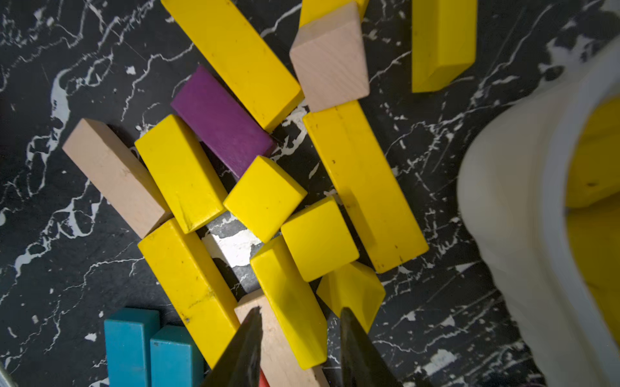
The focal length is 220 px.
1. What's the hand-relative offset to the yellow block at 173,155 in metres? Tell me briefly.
Go 0.076 m left, 0.051 m up and 0.060 m forward.
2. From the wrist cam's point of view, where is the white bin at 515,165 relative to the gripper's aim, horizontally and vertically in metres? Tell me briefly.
Translate 0.082 m right and 0.060 m up.
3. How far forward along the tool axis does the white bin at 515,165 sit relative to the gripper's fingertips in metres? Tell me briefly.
0.018 m.
